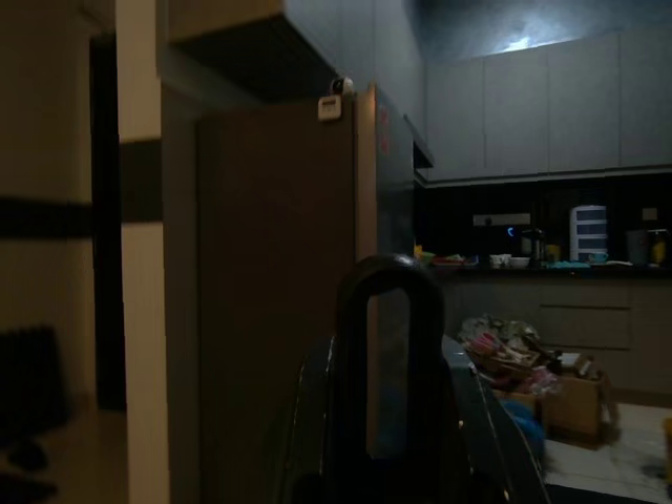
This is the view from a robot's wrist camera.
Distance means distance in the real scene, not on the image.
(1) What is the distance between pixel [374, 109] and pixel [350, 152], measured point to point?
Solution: approx 11.5 centimeters
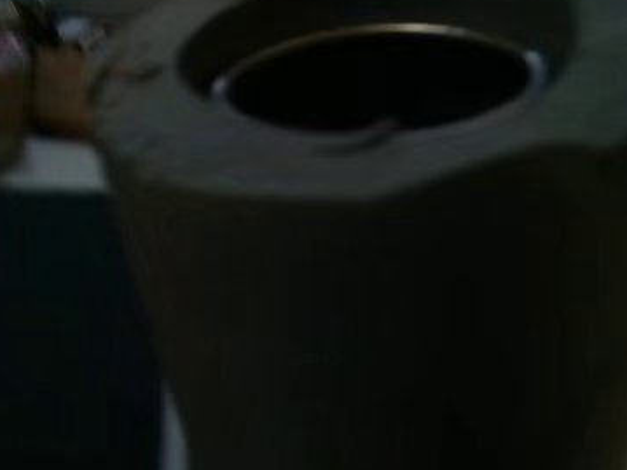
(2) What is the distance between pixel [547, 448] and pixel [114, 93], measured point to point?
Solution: approx 5.4 centimeters
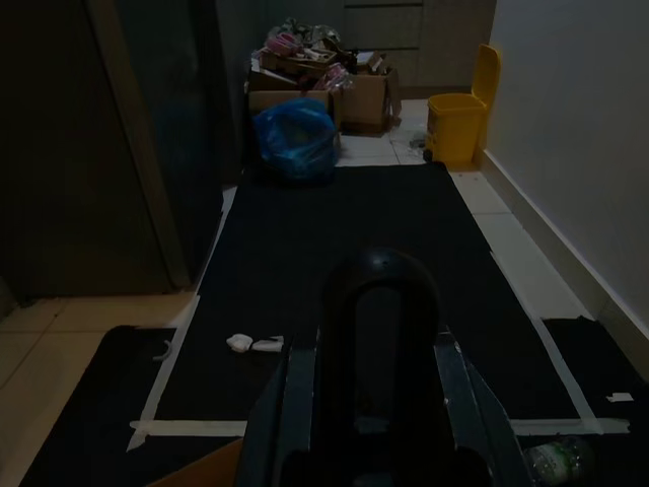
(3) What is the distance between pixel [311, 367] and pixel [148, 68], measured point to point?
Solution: approx 98.4 centimeters
